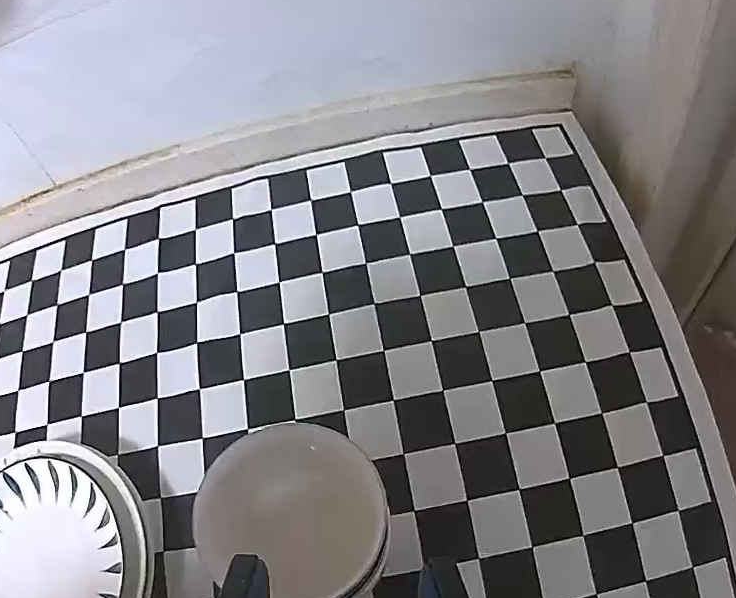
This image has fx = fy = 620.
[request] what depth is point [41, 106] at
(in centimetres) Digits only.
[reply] 52.4
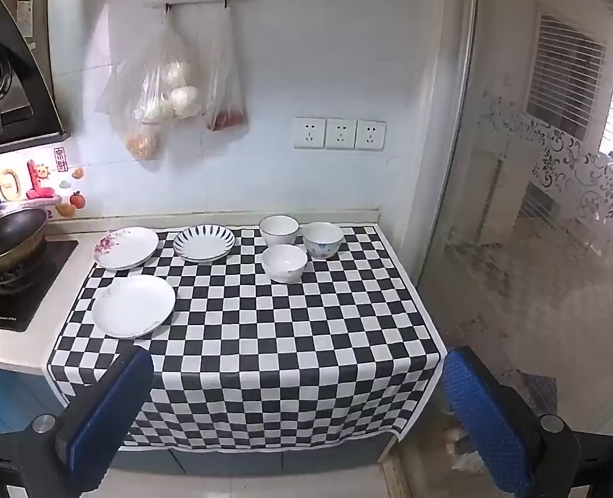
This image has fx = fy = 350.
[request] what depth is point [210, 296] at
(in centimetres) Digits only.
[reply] 83.7
